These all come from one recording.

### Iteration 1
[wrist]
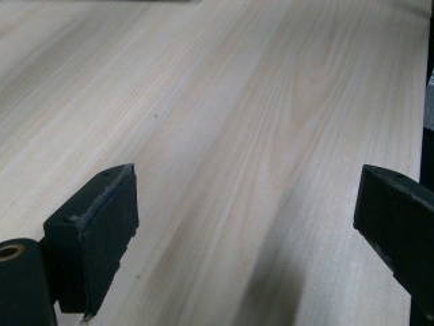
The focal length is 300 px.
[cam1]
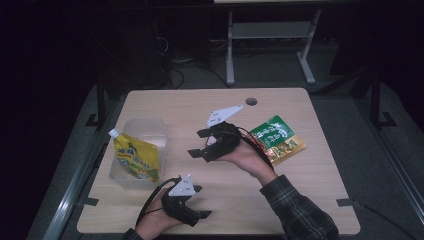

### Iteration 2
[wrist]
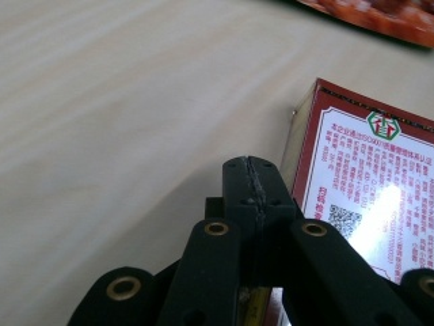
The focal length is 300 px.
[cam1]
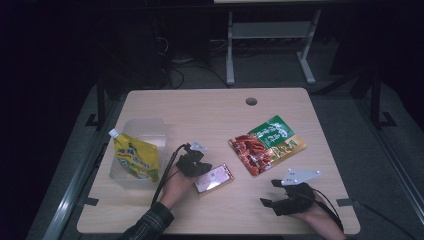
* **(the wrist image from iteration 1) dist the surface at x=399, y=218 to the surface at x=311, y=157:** 8 centimeters
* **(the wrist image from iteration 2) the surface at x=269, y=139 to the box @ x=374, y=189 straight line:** 5 centimeters
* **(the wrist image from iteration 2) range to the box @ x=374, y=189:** 10 centimeters
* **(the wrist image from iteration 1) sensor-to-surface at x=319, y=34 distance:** 21 centimeters
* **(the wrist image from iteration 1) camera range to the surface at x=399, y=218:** 8 centimeters
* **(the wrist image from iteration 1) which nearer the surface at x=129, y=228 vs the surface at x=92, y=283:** the surface at x=92, y=283
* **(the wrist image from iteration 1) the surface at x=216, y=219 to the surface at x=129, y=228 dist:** 5 centimeters
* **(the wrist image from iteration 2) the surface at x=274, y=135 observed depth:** 13 centimeters
